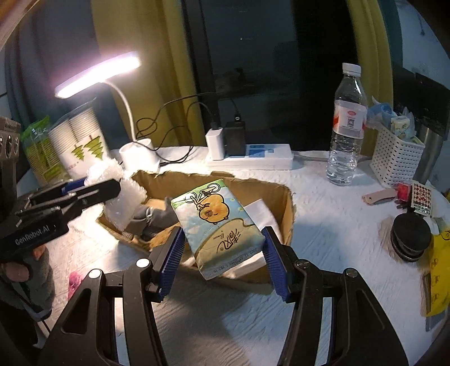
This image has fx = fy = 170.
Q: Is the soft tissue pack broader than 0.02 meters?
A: Yep
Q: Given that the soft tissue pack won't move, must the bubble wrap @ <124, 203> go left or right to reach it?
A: Right
